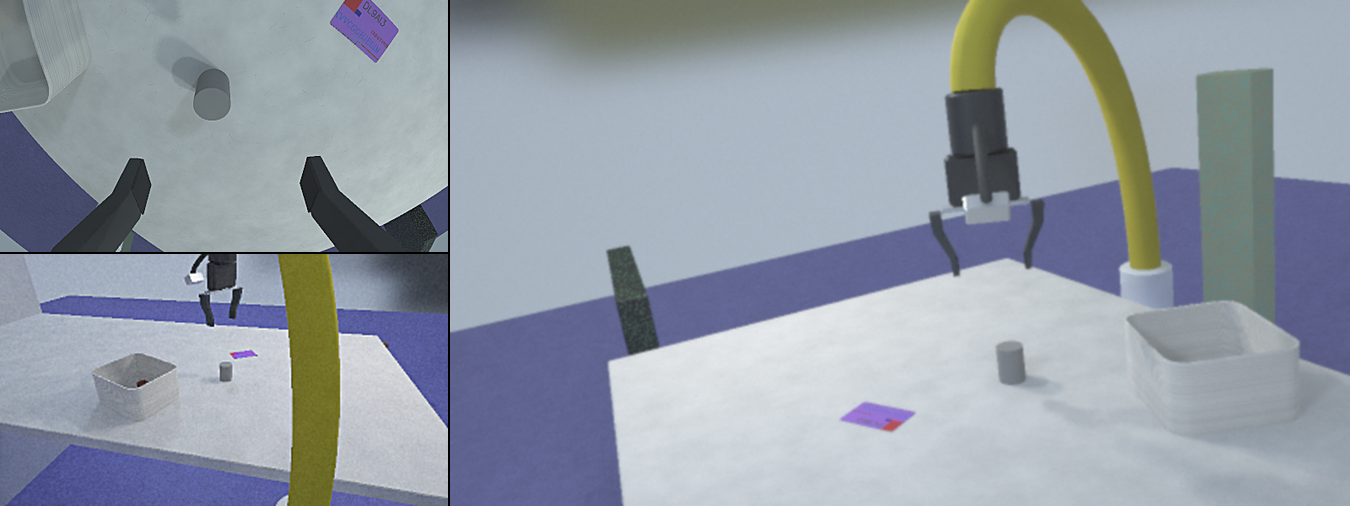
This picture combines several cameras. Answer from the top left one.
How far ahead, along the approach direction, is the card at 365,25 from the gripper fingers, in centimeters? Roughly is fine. Roughly 16 centimeters ahead of the tips.
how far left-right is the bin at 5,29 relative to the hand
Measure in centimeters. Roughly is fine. Best guess: 30 centimeters left.
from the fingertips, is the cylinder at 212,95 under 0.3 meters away Yes.
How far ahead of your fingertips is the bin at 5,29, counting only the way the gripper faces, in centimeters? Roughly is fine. Roughly 16 centimeters.
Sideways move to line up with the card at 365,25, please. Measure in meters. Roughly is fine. Should be 0.16 meters right.
